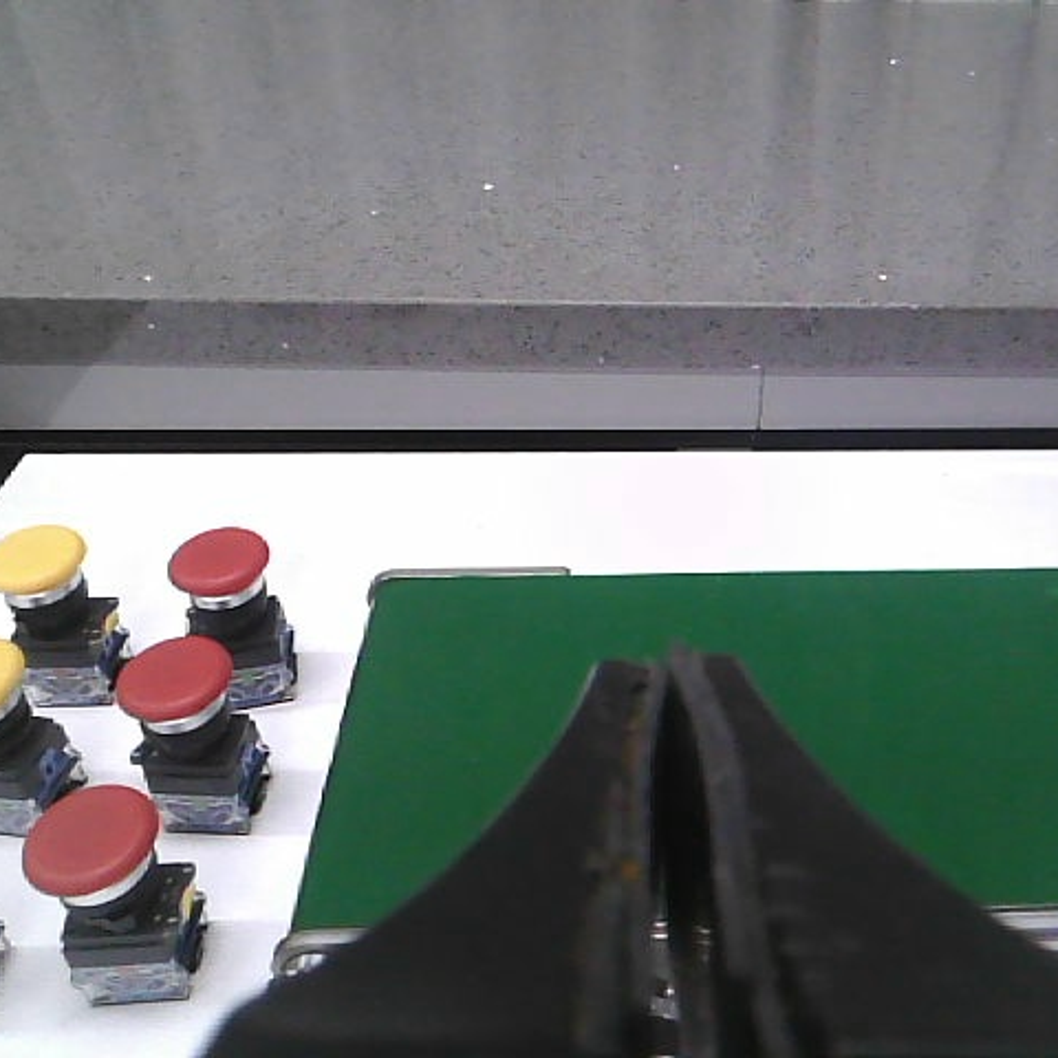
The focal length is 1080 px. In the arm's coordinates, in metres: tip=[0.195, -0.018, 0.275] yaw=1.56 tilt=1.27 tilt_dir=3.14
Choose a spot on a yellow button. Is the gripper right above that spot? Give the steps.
Yellow button: at (36, 560)
Going straight down, the gripper lands: below the picture
Gap right in the picture ≈ -0.239 m
Gap up in the picture ≈ 0.250 m
Picture right, in the arm's axes = (cos(yaw), sin(yaw)) = (cos(1.56), sin(1.56)) = (0.011, 1.000)
Picture up, in the arm's axes = (-sin(yaw), cos(yaw)) = (-1.000, 0.011)
Move = gap right × picture right + gap up × picture up = -0.239 × (0.011, 1.000) + 0.250 × (-1.000, 0.011) = (-0.253, -0.236) m
Goal = tip + move = (0.195, -0.018) + (-0.253, -0.236) = (-0.058, -0.254) m
Length of the move = √((-0.253)² + (-0.236)²) = 0.346 m
Lined up (within 0.02 m)? 0.346 ≥ 0.02, so no
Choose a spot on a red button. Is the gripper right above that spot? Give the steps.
Red button: at (95, 836)
Going straight down, the gripper lands: below the picture
Gap right in the picture ≈ -0.165 m
Gap up in the picture ≈ 0.126 m
Picture right, in the arm's axes = (cos(yaw), sin(yaw)) = (cos(1.56), sin(1.56)) = (0.011, 1.000)
Picture up, in the arm's axes = (-sin(yaw), cos(yaw)) = (-1.000, 0.011)
Move = gap right × picture right + gap up × picture up = -0.165 × (0.011, 1.000) + 0.126 × (-1.000, 0.011) = (-0.128, -0.164) m
Goal = tip + move = (0.195, -0.018) + (-0.128, -0.164) = (0.067, -0.182) m
Length of the move = √((-0.128)² + (-0.164)²) = 0.208 m
Lined up (within 0.02 m)? 0.208 ≥ 0.02, so no
